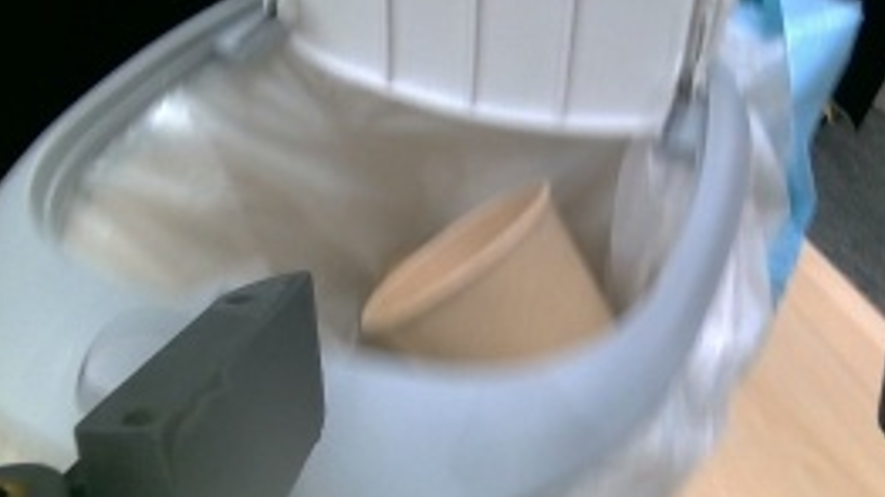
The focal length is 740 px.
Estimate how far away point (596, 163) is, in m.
0.268
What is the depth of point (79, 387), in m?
0.146
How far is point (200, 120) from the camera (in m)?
0.241
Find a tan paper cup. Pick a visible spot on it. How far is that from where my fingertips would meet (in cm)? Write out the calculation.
Where the fingertips would meet: pixel (593, 309), depth: about 11.2 cm
Tan paper cup: pixel (491, 299), depth: about 20.8 cm
Ahead = object depth - fingertip depth = 20.8 - 11.2 = 9.6 cm
Right of the fingertips: about -2.1 cm
Down from the fingertips: about 0.3 cm
Straight-line distance = sqrt(ahead^2 + right^2 + down^2) = sqrt(9.6^2 + (-2.1)^2 + 0.3^2) = 9.8 cm
